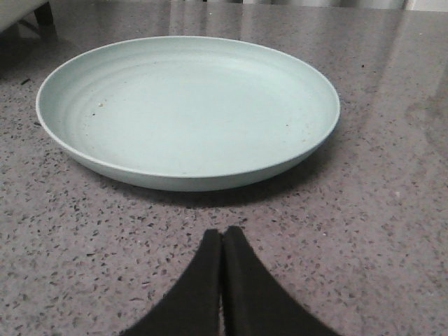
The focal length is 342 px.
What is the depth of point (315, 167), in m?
0.222
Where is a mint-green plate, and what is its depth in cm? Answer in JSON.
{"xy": [188, 105], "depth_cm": 27.0}
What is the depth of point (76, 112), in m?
0.247
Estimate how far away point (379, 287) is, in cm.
15.5
